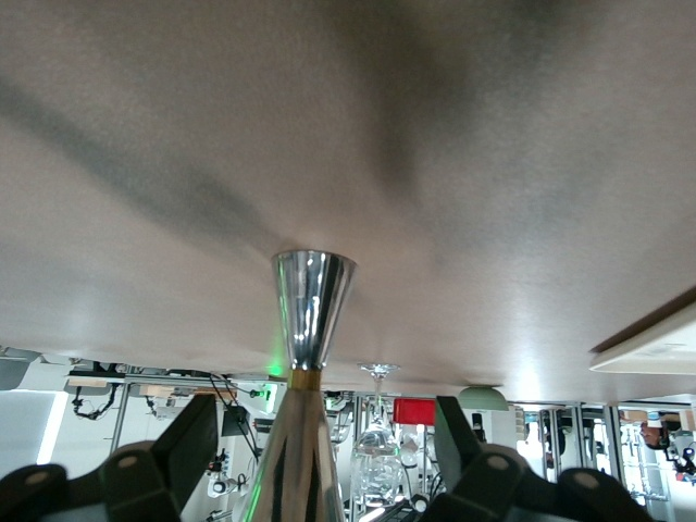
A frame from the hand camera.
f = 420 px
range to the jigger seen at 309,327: 18 centimetres
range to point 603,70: 8 centimetres
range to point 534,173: 11 centimetres
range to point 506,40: 7 centimetres
